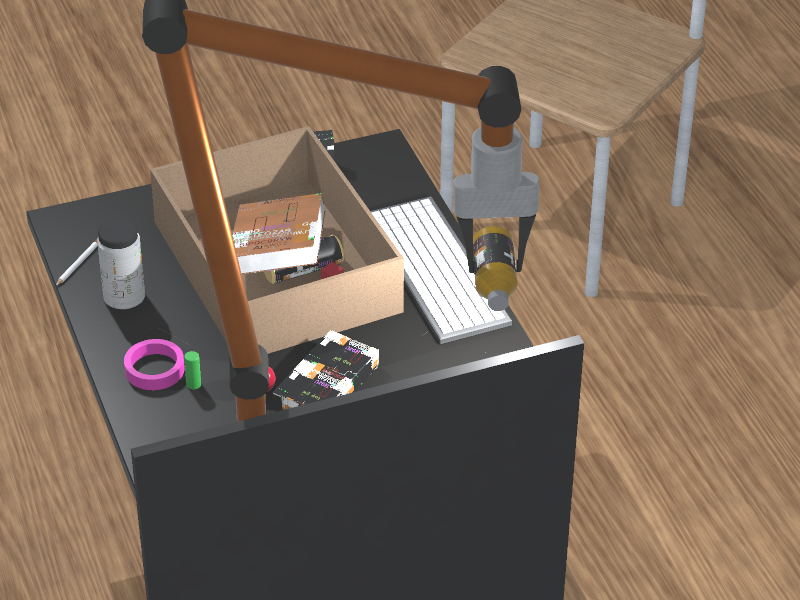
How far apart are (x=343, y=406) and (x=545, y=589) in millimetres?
673

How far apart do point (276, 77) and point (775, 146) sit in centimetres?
121.4

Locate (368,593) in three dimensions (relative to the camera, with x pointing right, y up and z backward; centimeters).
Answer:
(-5.2, -48.9, -369.9)

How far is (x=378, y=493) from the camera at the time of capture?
3.55m

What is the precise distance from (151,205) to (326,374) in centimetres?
57.9

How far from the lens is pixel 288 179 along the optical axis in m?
4.00

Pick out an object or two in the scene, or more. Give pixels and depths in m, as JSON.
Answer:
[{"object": "pen", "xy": [77, 262], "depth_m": 3.842}, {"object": "keyboard", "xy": [438, 271], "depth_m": 3.817}]

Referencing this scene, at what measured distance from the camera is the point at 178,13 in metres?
2.92

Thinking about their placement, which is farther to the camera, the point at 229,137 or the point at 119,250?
the point at 229,137

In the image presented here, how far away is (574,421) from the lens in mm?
3609

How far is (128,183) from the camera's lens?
200.96 inches

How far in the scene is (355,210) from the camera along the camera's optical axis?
12.543ft

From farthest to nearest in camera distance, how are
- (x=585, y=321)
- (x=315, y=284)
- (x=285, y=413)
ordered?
(x=585, y=321)
(x=315, y=284)
(x=285, y=413)

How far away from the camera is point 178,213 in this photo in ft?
12.37

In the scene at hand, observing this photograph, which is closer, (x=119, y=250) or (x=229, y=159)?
(x=119, y=250)

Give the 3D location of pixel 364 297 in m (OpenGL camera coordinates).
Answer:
(-0.059, 0.004, -3.701)

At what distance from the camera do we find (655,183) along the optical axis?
5114mm

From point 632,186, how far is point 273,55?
2253mm
